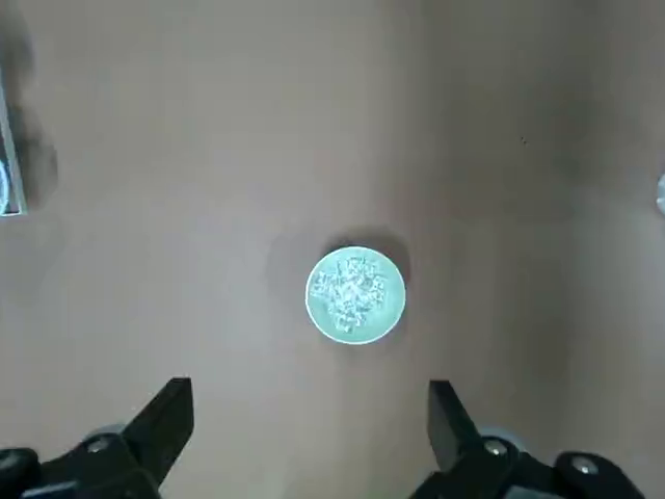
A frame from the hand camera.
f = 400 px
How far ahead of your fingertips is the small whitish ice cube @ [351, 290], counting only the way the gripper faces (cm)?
41.4 cm
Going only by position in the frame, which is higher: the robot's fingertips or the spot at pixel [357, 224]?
The spot at pixel [357, 224]
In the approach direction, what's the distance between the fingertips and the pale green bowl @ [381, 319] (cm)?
40.6 cm
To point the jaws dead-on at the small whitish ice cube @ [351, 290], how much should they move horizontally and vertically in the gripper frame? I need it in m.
Right: 0.026 m; down: 0.052 m
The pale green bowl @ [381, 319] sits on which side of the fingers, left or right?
Right
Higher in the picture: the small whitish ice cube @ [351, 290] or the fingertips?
The small whitish ice cube @ [351, 290]
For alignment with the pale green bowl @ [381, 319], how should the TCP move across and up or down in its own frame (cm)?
Right: 6.8 cm; down: 9.2 cm
